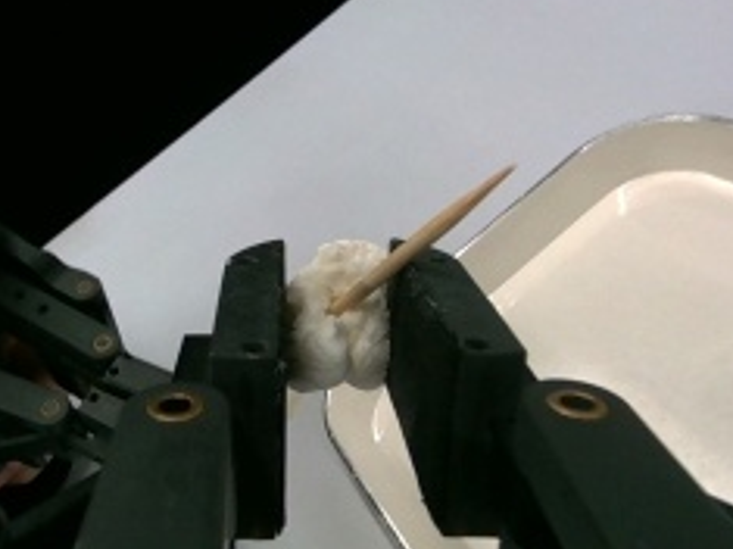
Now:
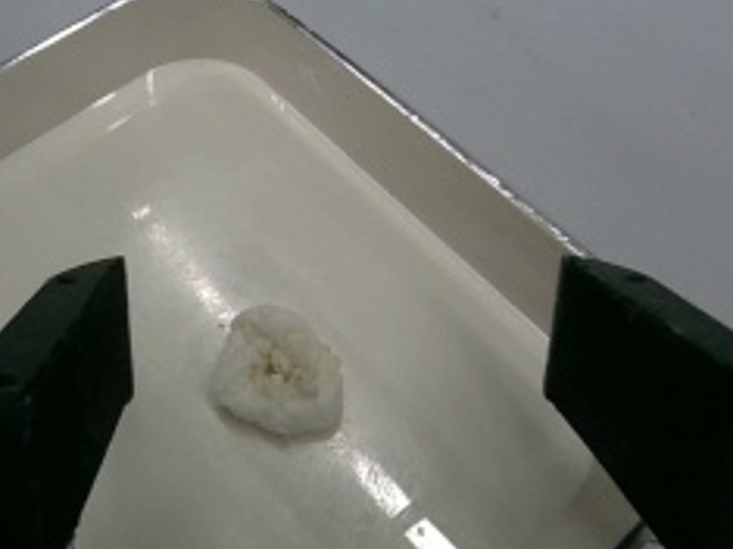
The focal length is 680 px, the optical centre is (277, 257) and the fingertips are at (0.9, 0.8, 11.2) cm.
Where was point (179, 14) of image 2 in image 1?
[631, 145]
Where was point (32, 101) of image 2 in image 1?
[528, 232]
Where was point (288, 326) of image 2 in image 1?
out of view
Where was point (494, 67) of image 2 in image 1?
out of view
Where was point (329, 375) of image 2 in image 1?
out of view
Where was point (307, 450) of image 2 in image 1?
out of view
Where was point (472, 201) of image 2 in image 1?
out of view
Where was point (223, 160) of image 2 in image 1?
[696, 236]
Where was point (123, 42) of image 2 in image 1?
[591, 174]
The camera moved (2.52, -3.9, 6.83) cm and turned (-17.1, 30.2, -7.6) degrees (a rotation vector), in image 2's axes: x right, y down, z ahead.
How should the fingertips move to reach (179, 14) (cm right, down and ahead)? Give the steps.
In image 1: (631, 145)
Lens distortion: small
Without the rotation = (631, 145) rotated by (17.1, -30.2, 7.6) degrees = (280, -31)
Parallax in x = 280 - 179 = 101 px
Pixels from centre = 280 - 277 = 3 px
Depth = (focal length × move right - pixels from centre × move ahead) / parallax = (680 × 2.52 - 3 × 6.83) / 101 = (1713.6 - 20.49) / 101 = 1693.11 / 101 = 16.8 cm
Right of the camera = (x - centre x) × depth / focal length = (179 - 277) × 16.8 / 680 = -2.4 cm
Down from the camera = (y - centre y) × depth / focal length = (14 - 257) × 16.8 / 680 = -6.0 cm
Offset = (right, down, depth) - fingertips = (-2.4, -6.0, 16.8) - (0.9, 0.8, 11.2) = (-3.3, -6.8, 5.6) cm
Would closing now pinch that exact spot? no
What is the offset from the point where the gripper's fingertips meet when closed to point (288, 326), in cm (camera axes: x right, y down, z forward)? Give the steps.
In image 1: out of view, so can't triangulate
Depth ≈ 12.6 cm
Right of the camera = (x - centre x) × depth / focal length = (288 - 277) × 12.6 / 680 = 0.2 cm
Down from the camera = (y - centre y) × depth / focal length = (326 - 257) × 12.6 / 680 = 1.3 cm
Offset = (right, down, depth) - fingertips = (0.2, 1.3, 12.6) - (0.9, 0.8, 11.2) = (-0.7, 0.5, 1.4) cm
Would closing now pinch that exact spot? maybe
